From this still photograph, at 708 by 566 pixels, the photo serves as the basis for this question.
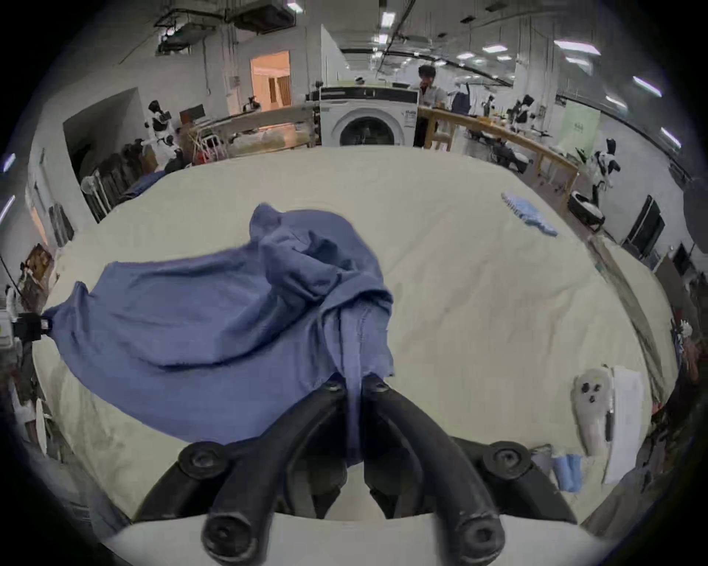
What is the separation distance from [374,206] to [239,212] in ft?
0.967

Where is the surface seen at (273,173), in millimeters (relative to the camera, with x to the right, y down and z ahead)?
(-241, -330, 545)

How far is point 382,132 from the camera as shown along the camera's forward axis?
43.98 inches

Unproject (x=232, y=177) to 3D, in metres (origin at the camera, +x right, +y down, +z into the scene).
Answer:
(-0.405, -0.353, 0.564)

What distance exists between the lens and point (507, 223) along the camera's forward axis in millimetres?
392

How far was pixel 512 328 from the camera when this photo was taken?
0.756 feet

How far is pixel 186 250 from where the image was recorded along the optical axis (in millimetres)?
326

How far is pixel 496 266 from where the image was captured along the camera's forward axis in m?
0.302

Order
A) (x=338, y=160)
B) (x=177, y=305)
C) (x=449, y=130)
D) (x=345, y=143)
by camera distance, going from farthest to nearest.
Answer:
(x=449, y=130), (x=345, y=143), (x=338, y=160), (x=177, y=305)

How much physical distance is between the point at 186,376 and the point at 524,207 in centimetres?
79.5

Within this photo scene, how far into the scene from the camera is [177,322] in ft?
0.620

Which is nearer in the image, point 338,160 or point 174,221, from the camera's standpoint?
point 174,221

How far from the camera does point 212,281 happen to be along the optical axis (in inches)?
8.97

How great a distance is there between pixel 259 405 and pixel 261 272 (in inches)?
5.90

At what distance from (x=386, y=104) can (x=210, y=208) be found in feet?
3.810

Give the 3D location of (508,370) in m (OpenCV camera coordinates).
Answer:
(0.188, 0.106, 0.196)

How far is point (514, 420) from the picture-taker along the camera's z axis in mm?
156

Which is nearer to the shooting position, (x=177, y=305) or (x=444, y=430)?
(x=444, y=430)

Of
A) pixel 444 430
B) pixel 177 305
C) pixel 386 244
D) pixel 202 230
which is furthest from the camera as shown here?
pixel 202 230

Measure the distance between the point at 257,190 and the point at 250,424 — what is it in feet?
1.683

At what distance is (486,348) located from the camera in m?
0.217

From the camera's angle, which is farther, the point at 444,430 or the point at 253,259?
the point at 253,259

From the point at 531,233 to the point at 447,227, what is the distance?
0.249 meters
